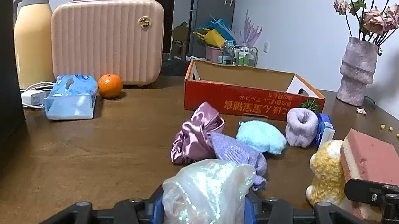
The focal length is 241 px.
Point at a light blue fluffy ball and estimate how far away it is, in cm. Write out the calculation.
Pixel: (260, 136)
Endpoints: (239, 124), (284, 147)
Apparent size = √((284 − 239)² + (147 − 124)²) = 51 px
Actual size ≈ 8.9 cm
Depth = focal length × actual size ÷ apparent size = 241 × 8.9 ÷ 51 = 42.1 cm
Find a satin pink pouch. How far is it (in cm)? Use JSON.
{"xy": [192, 134], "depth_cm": 34.3}
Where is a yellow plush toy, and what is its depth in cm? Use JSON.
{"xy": [325, 172], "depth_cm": 23.7}
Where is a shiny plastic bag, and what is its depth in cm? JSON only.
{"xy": [206, 199], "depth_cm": 11.3}
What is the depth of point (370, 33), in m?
0.618
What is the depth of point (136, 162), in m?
0.346
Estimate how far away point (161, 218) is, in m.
0.109
